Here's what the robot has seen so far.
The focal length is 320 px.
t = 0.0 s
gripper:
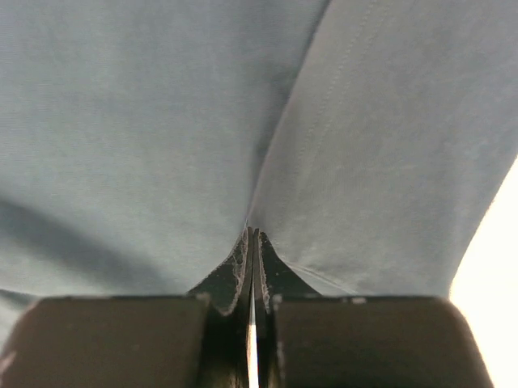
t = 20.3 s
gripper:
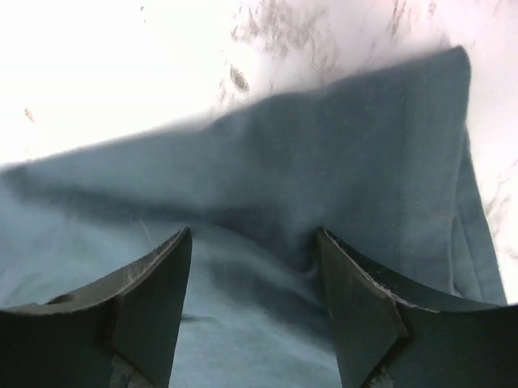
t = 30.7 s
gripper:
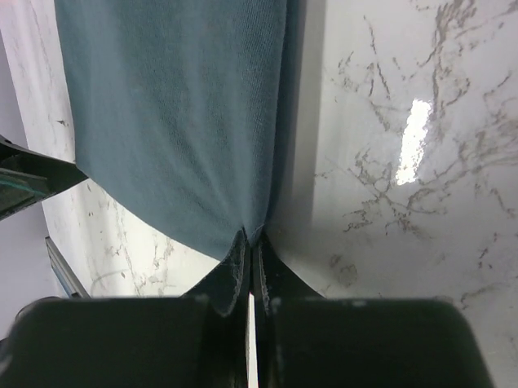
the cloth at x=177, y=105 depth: 0.162 m
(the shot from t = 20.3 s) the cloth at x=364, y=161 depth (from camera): 0.134 m
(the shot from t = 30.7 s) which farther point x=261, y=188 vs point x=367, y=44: point x=261, y=188
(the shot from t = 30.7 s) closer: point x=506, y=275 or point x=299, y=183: point x=506, y=275
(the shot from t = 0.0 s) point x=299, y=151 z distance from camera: 0.145 m
